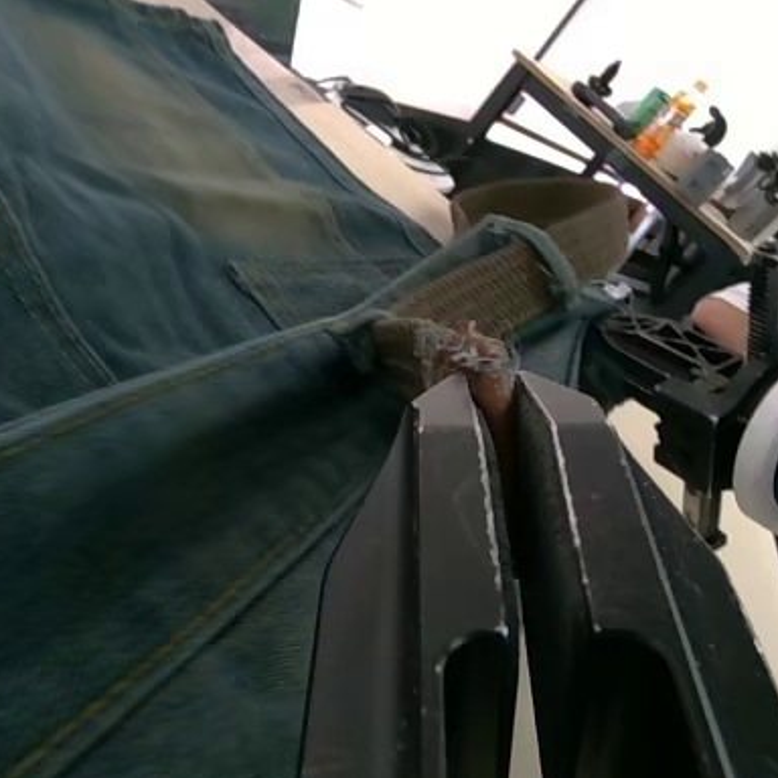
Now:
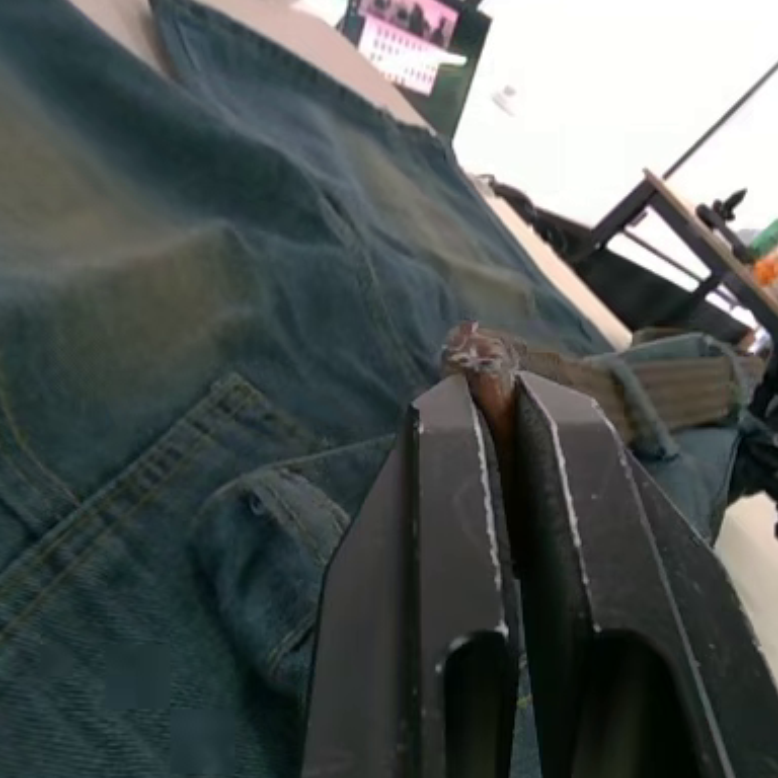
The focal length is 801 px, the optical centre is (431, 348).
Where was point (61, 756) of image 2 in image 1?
out of view
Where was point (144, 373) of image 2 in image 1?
out of view
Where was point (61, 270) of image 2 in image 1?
out of view
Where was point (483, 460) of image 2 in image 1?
on the gripper
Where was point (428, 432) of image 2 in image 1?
on the gripper
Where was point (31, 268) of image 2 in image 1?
out of view
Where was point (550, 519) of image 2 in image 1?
on the gripper
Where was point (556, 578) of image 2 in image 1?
on the gripper
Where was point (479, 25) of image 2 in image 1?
out of view
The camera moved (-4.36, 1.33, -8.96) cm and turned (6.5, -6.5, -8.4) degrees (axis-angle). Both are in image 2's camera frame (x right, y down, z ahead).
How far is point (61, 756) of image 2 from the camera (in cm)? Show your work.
Match in image 1: out of view, so can't triangulate
Depth by eye ≈ 13.3 cm
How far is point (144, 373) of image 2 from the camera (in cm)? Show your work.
Match in image 1: out of view, so can't triangulate
Depth by eye ≈ 21.0 cm
